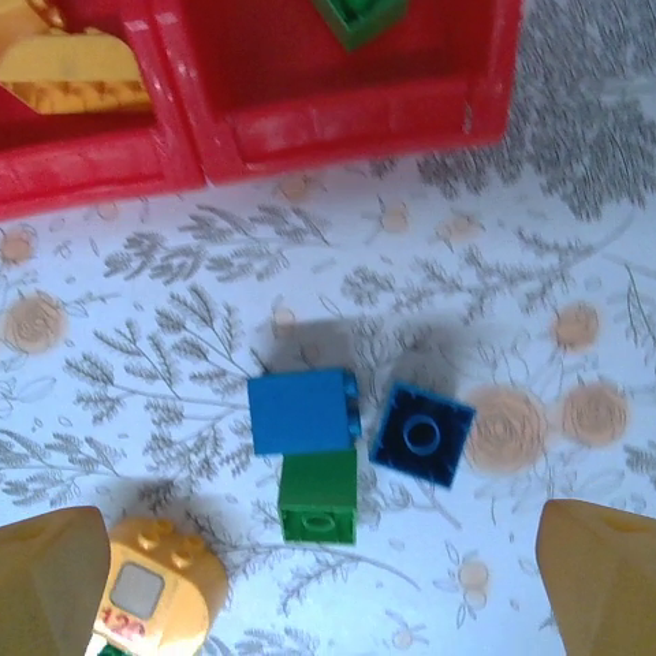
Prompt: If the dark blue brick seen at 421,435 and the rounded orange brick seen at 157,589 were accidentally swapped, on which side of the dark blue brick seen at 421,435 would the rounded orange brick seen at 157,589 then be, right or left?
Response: right

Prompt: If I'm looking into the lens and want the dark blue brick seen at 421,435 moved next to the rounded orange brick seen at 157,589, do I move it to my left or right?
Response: right

